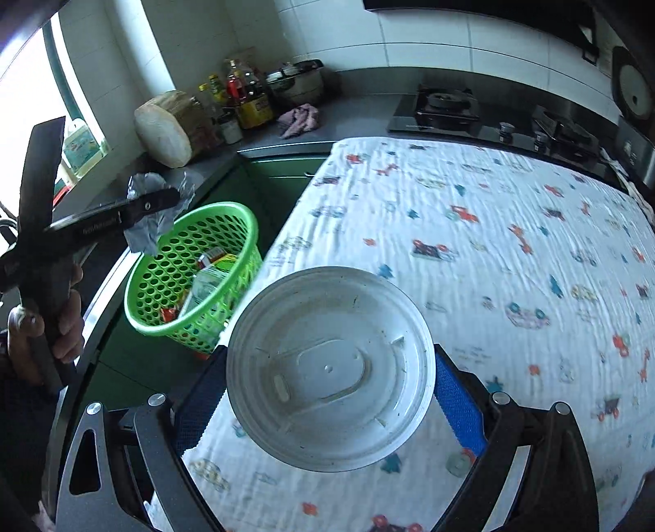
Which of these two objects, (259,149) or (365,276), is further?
(259,149)

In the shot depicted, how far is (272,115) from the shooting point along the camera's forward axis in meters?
0.75

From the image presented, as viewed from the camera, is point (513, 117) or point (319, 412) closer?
point (319, 412)

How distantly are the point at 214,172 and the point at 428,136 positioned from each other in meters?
0.56

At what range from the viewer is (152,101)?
1.666ft

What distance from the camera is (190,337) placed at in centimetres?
32.0

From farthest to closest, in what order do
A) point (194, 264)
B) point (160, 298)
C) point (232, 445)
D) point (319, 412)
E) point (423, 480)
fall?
point (194, 264) > point (160, 298) > point (232, 445) > point (423, 480) > point (319, 412)

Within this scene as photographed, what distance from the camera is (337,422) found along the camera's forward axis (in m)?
0.10

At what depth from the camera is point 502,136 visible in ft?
1.46

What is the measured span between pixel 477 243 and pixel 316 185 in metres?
0.27

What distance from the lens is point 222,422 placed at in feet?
0.66

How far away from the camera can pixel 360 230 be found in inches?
12.24

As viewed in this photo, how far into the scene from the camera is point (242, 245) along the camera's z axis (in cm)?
46.7

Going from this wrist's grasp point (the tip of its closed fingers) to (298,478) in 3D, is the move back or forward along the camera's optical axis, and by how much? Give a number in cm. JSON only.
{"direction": "forward", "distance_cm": 3.0}

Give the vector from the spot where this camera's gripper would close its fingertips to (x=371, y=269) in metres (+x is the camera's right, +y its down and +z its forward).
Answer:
(0.047, -0.046, 0.141)

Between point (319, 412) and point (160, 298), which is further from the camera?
point (160, 298)

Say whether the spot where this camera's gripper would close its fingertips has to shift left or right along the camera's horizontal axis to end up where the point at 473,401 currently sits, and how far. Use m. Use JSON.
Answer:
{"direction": "right", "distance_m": 0.050}

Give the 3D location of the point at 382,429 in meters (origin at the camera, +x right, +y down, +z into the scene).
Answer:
(0.025, 0.066, 0.094)

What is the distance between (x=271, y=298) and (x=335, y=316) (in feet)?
0.11

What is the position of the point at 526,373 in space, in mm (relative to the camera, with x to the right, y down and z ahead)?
(180, 86, 162)

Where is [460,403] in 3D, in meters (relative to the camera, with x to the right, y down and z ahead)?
(0.051, 0.047, 0.077)

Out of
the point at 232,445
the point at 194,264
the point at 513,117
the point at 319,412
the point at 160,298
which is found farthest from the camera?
the point at 513,117

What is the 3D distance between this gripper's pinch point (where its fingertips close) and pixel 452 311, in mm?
150

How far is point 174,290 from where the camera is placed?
0.45 metres

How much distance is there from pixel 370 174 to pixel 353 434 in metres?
0.38

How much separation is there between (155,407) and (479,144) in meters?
0.64

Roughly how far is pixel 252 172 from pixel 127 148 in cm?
60.3
